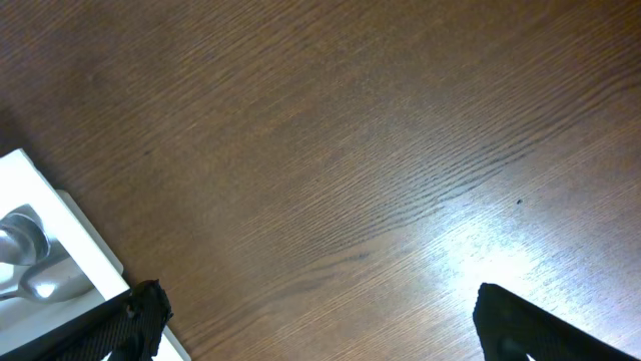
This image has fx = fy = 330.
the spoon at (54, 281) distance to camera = 10in
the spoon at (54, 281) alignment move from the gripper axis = left: 8in, then down: 4in
